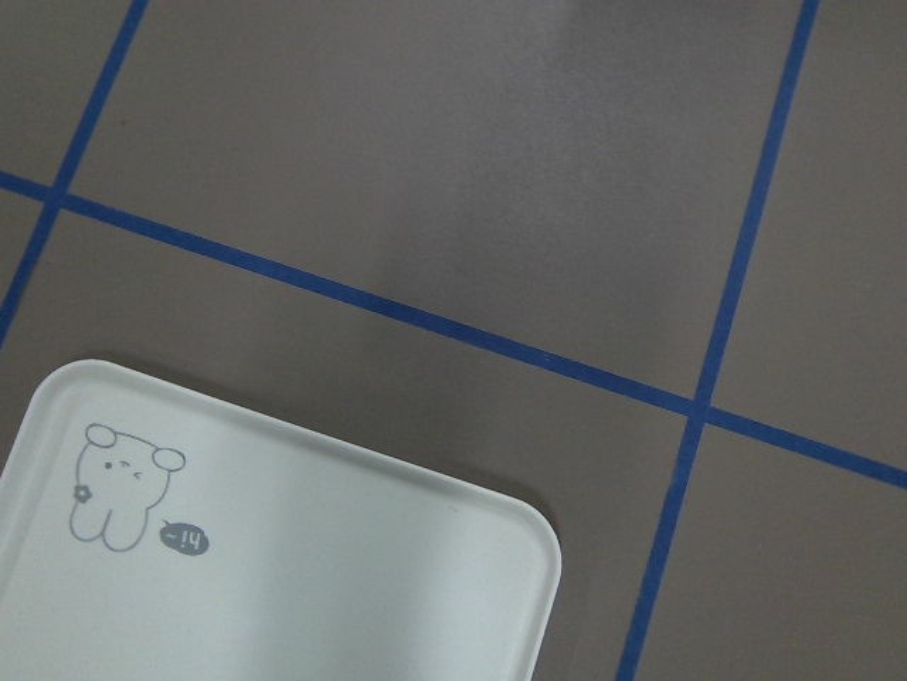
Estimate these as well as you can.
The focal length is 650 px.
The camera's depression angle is 83 deg.
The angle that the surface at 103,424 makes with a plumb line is 88 deg.
